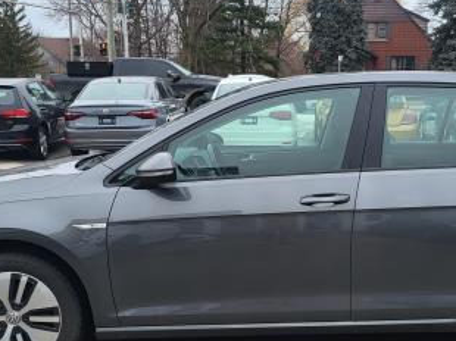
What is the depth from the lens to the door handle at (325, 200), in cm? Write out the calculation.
Opposite edges: (300, 200), (350, 198)
True size parallel to the image plane ≈ 22.6 cm
Size in pixels = sqrt((350 - 300)^2 + (200 - 198)^2) = 50 px
Focal length ≈ 710 px
Distance = focal length * true size / size in pixels = 710 * 22.6 / 50 = 320.9 cm
